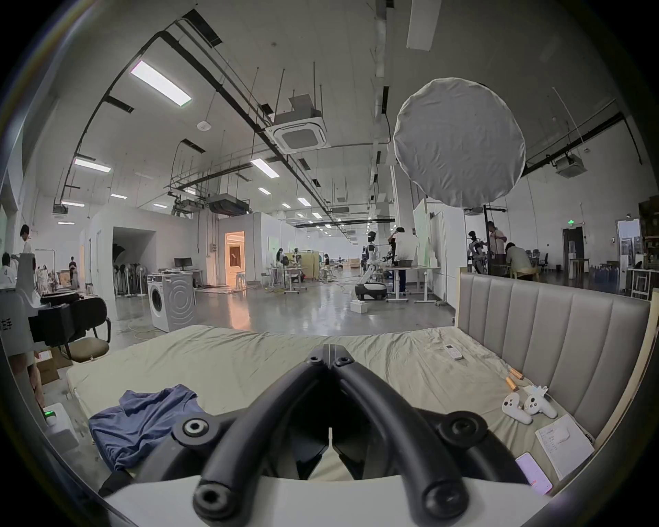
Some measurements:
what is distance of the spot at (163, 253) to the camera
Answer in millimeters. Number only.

5488

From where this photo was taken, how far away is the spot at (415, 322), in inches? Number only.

100.9

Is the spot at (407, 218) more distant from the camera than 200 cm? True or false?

True.

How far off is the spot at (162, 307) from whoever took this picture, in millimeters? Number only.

2023

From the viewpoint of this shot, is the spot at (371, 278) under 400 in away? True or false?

True.

